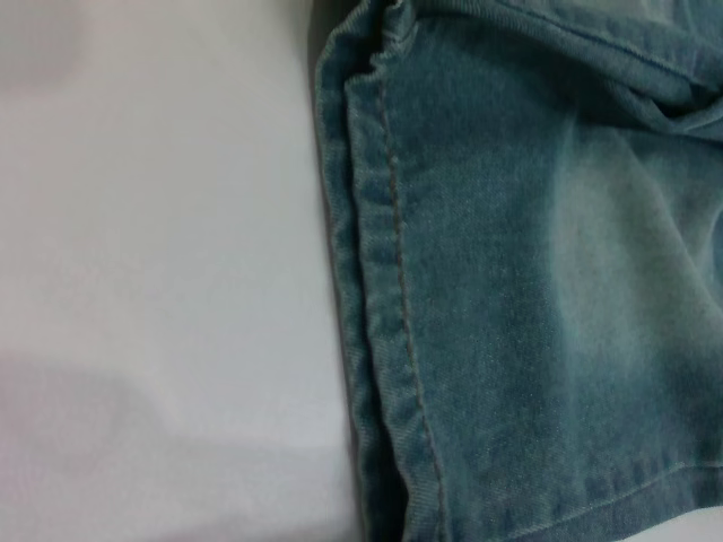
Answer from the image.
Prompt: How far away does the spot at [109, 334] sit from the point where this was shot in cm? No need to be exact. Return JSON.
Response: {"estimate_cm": 15}

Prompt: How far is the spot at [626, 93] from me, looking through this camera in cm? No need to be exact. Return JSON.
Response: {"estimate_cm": 25}

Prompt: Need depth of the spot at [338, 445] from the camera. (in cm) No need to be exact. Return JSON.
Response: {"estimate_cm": 18}

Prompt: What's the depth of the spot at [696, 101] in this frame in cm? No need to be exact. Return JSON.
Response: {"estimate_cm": 29}

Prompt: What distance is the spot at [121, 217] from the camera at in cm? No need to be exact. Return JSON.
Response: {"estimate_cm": 15}

